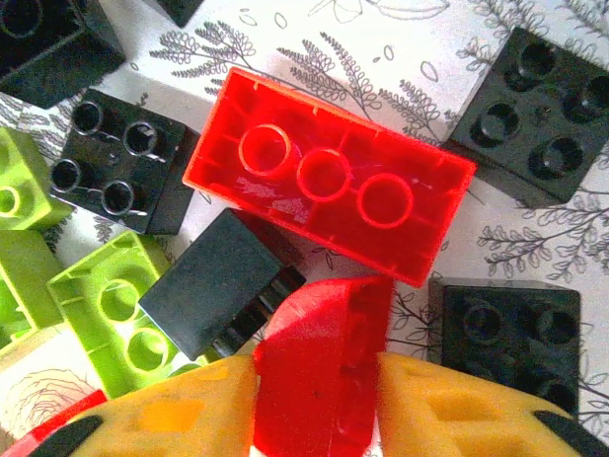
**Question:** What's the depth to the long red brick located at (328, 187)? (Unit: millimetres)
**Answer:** 95 millimetres

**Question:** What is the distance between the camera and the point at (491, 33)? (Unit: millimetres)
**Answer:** 109 millimetres

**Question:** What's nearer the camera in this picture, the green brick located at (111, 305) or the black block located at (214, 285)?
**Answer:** the black block

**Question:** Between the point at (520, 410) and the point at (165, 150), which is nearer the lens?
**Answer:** the point at (520, 410)

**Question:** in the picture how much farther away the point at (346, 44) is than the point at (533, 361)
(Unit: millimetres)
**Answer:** 26 millimetres

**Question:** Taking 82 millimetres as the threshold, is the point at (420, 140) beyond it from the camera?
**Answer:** yes

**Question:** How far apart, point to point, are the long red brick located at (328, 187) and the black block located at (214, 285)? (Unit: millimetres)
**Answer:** 36 millimetres

